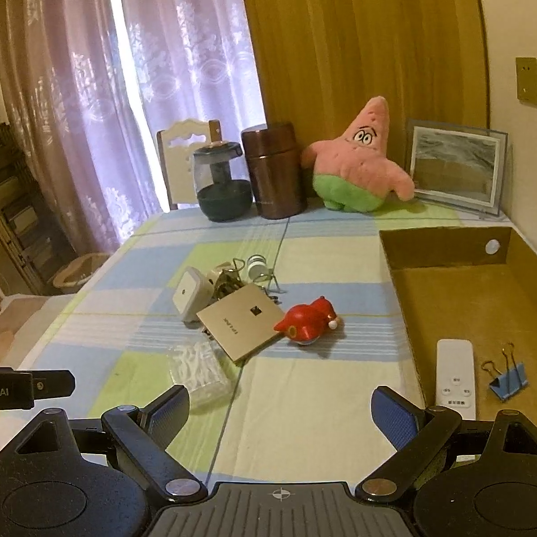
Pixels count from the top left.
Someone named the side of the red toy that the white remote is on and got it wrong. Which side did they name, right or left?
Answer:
Left.
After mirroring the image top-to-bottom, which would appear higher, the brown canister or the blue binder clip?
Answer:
The blue binder clip.
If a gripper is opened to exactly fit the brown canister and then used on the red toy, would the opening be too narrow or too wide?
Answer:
Too wide.
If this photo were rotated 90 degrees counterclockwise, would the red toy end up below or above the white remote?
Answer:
Below.
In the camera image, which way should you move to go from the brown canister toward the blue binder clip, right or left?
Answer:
Right.
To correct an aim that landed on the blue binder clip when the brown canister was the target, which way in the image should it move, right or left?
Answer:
Left.
